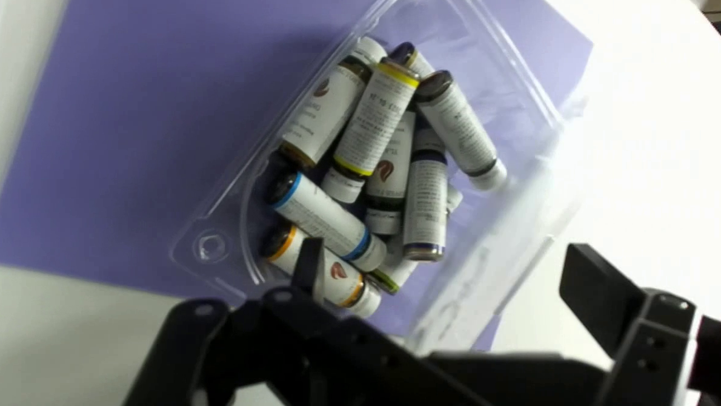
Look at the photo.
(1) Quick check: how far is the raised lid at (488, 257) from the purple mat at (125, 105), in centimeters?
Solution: Straight line: 25.5 centimetres.
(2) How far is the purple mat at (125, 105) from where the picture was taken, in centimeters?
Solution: It's roughly 20.9 centimetres from the lens.
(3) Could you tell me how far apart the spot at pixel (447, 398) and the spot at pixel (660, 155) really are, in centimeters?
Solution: approx 45.2 centimetres
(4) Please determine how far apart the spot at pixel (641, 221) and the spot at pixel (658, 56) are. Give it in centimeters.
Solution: It's about 15.2 centimetres.
